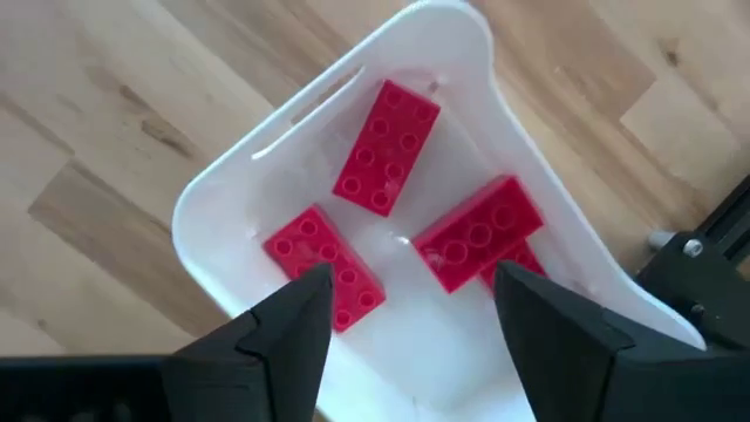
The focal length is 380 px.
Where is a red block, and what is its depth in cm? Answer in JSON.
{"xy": [396, 128], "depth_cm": 19.3}
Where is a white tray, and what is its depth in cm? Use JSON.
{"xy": [420, 365], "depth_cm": 23.3}
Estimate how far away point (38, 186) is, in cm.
20.2
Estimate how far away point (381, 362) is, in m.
0.231
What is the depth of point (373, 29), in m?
0.207
